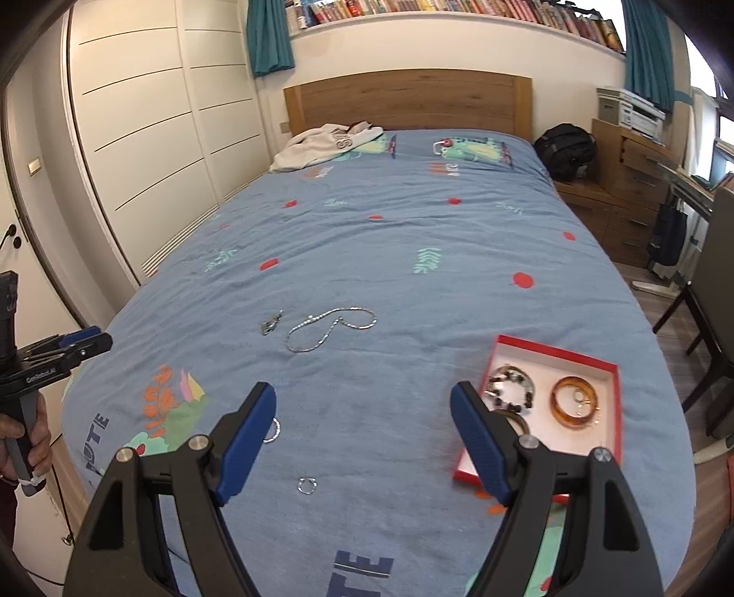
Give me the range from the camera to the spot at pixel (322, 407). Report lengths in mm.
353

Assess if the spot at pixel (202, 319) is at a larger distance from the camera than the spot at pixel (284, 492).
Yep

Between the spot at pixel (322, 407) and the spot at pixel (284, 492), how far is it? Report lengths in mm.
126

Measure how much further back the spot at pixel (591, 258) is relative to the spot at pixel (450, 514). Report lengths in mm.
295

